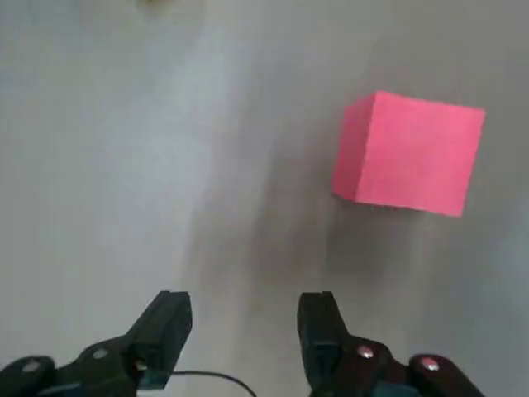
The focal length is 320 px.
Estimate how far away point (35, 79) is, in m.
0.208
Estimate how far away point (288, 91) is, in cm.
21.8
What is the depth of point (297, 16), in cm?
21.1
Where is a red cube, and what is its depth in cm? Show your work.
Pixel: (408, 149)
Edge pixels: (340, 141), (472, 165)
Apparent size = √((472 - 340)² + (165 - 141)²) = 134 px
True size ≈ 7.7 cm
Distance = focal length · true size / apparent size = 320 · 7.7 / 134 = 18.4 cm
